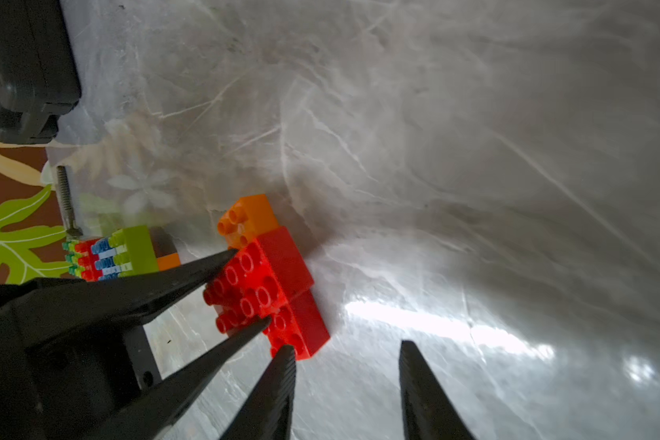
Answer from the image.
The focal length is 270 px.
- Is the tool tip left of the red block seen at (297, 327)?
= no
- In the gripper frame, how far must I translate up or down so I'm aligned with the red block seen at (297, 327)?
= 1.3 inches down
